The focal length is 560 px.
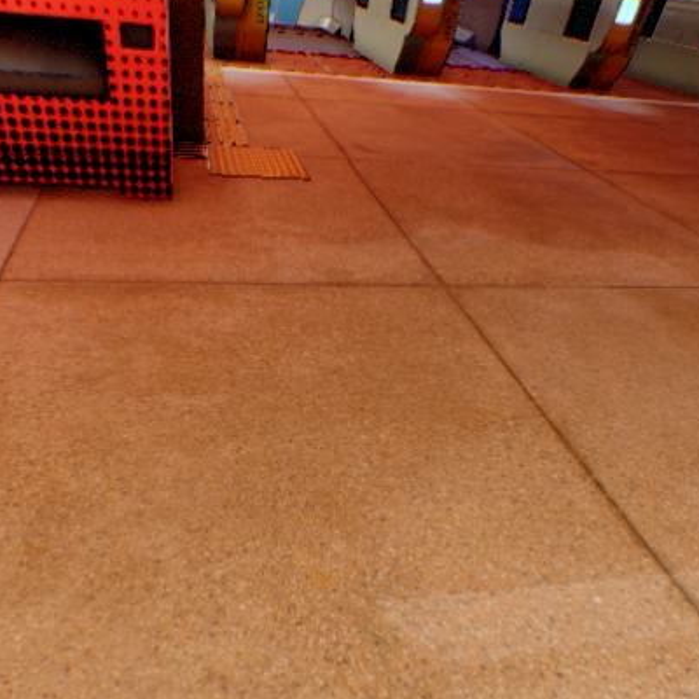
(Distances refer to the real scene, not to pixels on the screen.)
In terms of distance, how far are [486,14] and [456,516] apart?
8735 mm

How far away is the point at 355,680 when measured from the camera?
849 millimetres

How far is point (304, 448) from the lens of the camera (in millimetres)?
1267

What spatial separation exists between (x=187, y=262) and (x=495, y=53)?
25.2 ft

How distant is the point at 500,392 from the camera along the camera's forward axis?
1577mm

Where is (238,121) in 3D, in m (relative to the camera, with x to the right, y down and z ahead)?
(-0.72, -1.42, 3.59)

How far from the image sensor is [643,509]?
1285 millimetres

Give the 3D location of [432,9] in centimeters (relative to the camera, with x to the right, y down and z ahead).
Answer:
(70, -301, 536)

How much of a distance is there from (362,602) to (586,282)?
173 centimetres

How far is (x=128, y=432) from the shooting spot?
1.21 metres

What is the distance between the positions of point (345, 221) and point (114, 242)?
0.97 meters

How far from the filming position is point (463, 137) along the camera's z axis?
407 centimetres

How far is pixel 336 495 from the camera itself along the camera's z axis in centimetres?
116

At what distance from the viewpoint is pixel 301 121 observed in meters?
3.87

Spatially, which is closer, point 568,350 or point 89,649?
point 89,649

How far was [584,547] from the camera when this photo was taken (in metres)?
1.16

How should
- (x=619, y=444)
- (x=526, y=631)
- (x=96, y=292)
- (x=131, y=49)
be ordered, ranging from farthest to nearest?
(x=131, y=49) > (x=96, y=292) > (x=619, y=444) > (x=526, y=631)

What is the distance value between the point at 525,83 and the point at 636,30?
106 cm

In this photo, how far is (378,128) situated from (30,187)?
240 cm

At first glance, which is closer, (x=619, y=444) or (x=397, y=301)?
(x=619, y=444)

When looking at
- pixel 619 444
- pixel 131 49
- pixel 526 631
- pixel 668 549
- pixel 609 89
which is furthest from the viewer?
pixel 609 89

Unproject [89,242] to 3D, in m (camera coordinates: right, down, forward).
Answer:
(-0.94, -0.38, 1.97)

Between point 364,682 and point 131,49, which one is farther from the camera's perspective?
point 131,49
